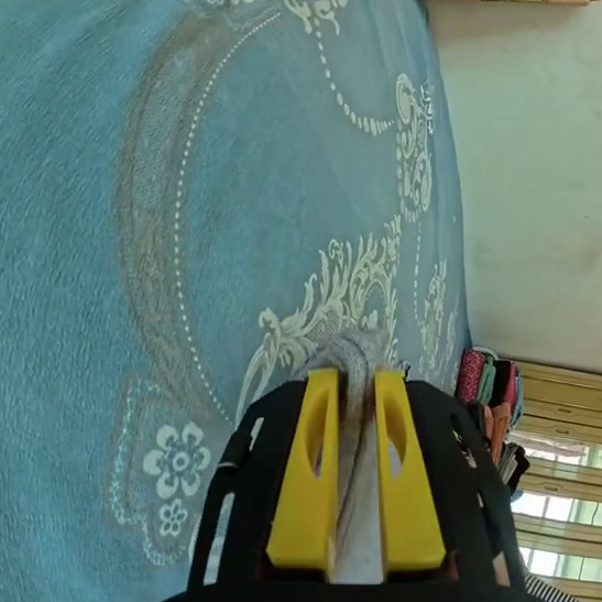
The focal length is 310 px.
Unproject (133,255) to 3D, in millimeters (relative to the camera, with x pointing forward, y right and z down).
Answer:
(88, -50, -15)

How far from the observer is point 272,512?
0.062 metres

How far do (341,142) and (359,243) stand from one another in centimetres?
7.3

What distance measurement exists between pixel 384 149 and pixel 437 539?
0.285m

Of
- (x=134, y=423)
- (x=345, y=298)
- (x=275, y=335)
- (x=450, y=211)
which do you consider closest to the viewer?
(x=134, y=423)

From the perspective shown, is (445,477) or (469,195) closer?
(445,477)

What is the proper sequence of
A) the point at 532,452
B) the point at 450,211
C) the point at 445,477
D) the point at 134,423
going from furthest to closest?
the point at 532,452, the point at 450,211, the point at 134,423, the point at 445,477

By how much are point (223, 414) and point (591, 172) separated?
75.7cm

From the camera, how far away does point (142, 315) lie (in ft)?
0.298

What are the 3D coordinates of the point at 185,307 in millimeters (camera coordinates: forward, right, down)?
(105, -40, 1)

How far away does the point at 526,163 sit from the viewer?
0.506m

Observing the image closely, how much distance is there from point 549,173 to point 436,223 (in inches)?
13.38

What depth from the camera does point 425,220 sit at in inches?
15.64

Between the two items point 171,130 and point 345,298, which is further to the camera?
point 345,298

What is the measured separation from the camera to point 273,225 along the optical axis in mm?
144

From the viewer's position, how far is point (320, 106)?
169mm

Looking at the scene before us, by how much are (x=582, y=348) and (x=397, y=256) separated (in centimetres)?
127.6

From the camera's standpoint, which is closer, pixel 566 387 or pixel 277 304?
pixel 277 304

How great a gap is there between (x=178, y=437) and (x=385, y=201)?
0.816 ft

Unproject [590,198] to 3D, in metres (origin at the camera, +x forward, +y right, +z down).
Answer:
(0.477, 0.607, -0.276)

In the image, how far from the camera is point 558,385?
3.580 feet

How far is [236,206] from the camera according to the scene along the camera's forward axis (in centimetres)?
12.4

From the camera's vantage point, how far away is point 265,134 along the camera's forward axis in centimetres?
13.5
